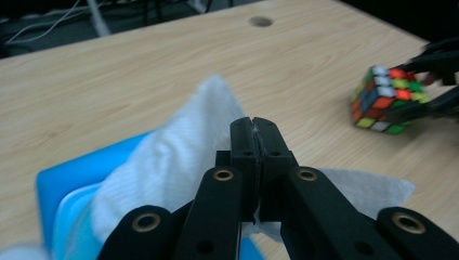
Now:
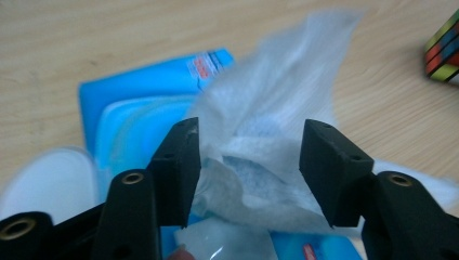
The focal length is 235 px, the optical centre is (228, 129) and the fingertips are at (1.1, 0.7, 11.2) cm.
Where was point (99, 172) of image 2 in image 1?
out of view
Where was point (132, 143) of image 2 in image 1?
[87, 234]
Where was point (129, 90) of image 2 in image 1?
[84, 176]
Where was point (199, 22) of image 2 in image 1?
[156, 86]
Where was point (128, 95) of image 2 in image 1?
[83, 182]
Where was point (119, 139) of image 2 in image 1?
[75, 231]
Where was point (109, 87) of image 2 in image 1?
[66, 175]
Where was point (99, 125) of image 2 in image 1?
[55, 218]
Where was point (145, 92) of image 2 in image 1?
[100, 177]
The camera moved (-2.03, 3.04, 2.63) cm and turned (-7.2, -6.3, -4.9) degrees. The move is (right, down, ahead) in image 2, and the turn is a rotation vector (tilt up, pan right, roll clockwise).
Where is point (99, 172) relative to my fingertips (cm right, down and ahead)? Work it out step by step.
Match in image 1: out of view, so can't triangulate
Depth by eye ≈ 12.5 cm
Right of the camera = (x − centre x) × depth / focal length = (99 − 228) × 12.5 / 235 = -6.9 cm
Down from the camera = (y − centre y) × depth / focal length = (172 − 129) × 12.5 / 235 = 2.3 cm
Offset = (right, down, depth) − fingertips = (-6.9, 2.3, 12.5) − (1.1, 0.7, 11.2) = (-8.0, 1.6, 1.3) cm
Would the fingertips close on that exact spot? no
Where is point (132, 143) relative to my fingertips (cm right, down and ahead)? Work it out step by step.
Match in image 1: (87, 234)
Lens distortion: small
Without the rotation = (87, 234) rotated by (7.2, 6.3, 4.9) degrees = (119, 186)
Shift in y = 186 − 143 = 43 px
Pixels from centre = 186 − 129 = 57 px
Depth = (focal length × move down − pixels from centre × move ahead) / shift = (235 × 3.04 − 57 × 2.63) / 43 = (714.4 − 149.91) / 43 = 564.49 / 43 = 13.1 cm
Right of the camera = (x − centre x) × depth / focal length = (132 − 228) × 13.1 / 235 = -5.4 cm
Down from the camera = (y − centre y) × depth / focal length = (143 − 129) × 13.1 / 235 = 0.8 cm
Offset = (right, down, depth) − fingertips = (-5.4, 0.8, 13.1) − (1.1, 0.7, 11.2) = (-6.5, 0.1, 1.9) cm
Would the fingertips close on that exact spot? no
